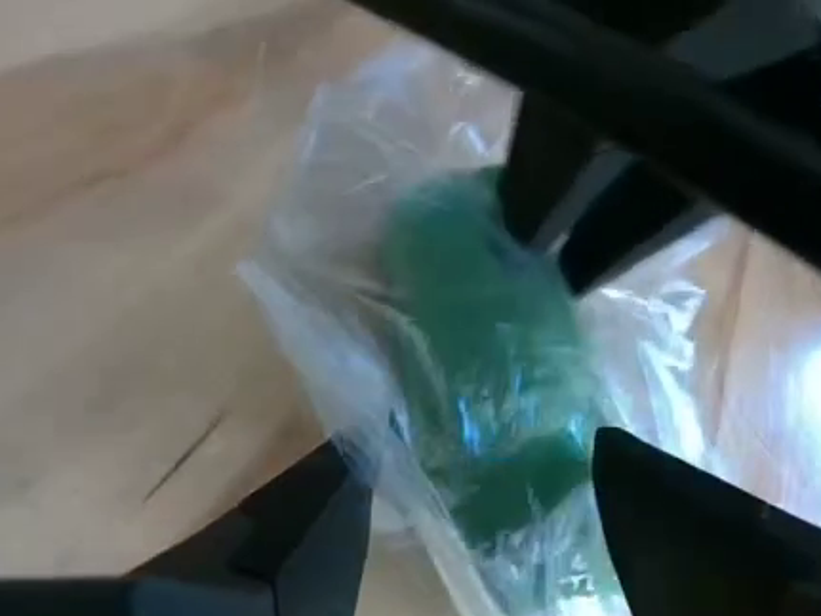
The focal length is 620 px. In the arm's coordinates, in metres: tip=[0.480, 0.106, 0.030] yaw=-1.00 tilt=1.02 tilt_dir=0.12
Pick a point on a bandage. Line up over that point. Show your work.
Bandage: pixel (488, 382)
Spot straight below the gripper: (418, 480)
Offset right in the picture ≈ 0.009 m
Offset up in the picture ≈ 0.020 m
Picture right, in the arm's axes = (cos(yaw), sin(yaw)) = (cos(-1.00), sin(-1.00)) = (0.540, -0.841)
Picture up, in the arm's axes = (-sin(yaw), cos(yaw)) = (0.841, 0.540)
Move = offset right * picture right + offset up * picture up = 0.009 * (0.540, -0.841) + 0.020 * (0.841, 0.540) = (0.022, 0.003) m
Goal = tip + move = (0.480, 0.106) + (0.022, 0.003) = (0.502, 0.109) m
Distance to move = sqrt(0.022^2 + 0.003^2) = 0.022 m
Lined up before the move (within 0.02 m)? 0.022 >= 0.02, so no
